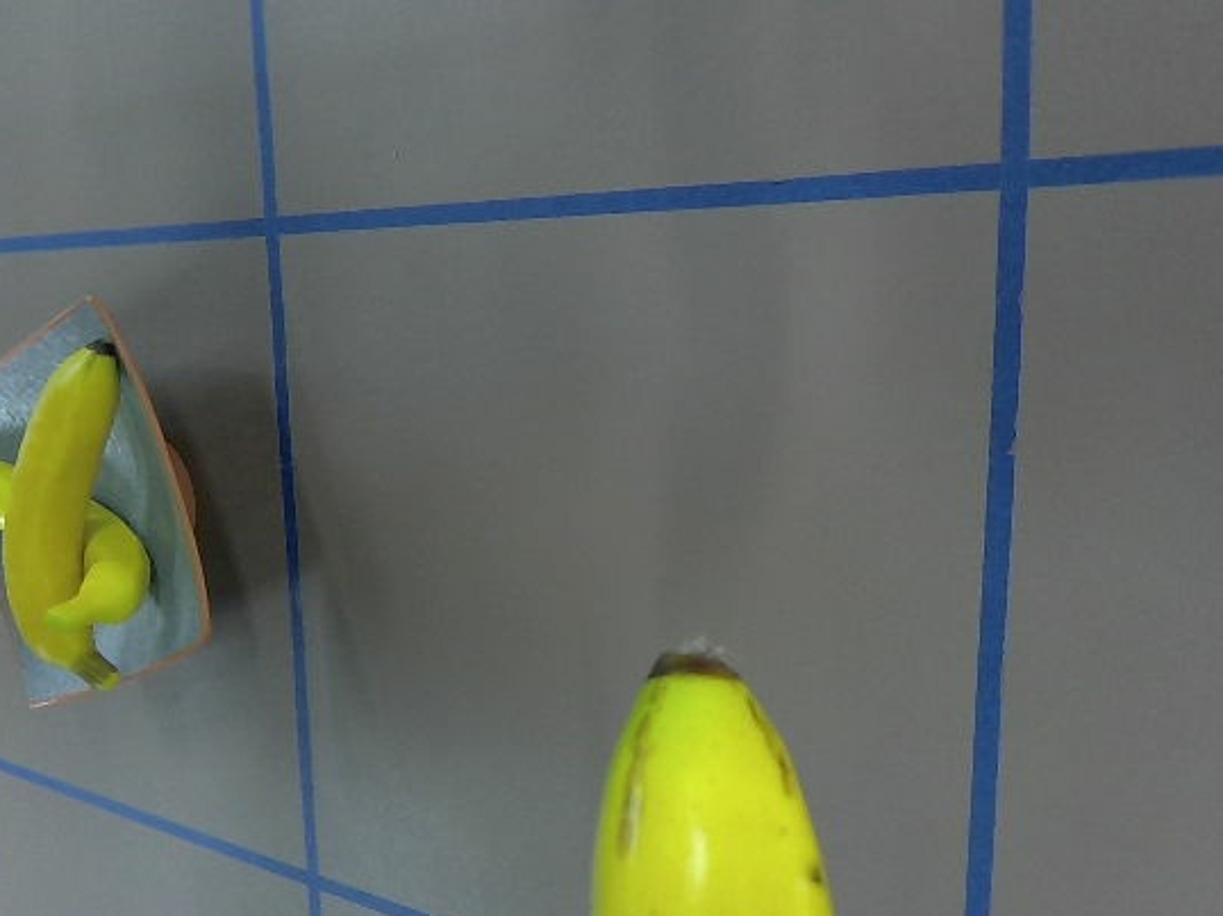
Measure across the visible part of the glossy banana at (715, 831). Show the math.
Physical size ~ 3.3 cm
Opposite edges: (598, 831), (812, 831)
Size in the image = 812 - 598 = 214 px
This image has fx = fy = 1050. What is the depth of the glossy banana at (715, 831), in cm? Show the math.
Distance = focal length * physical size / size in the image = 1050 * 3.3 / 214 = 16.2 cm
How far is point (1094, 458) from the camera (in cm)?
39.1
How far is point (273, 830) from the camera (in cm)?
66.7
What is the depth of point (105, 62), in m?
0.644
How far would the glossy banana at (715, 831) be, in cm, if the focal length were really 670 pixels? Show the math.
Distance = focal length * physical size / size in the image = 670 * 3.3 / 214 = 10.3 cm
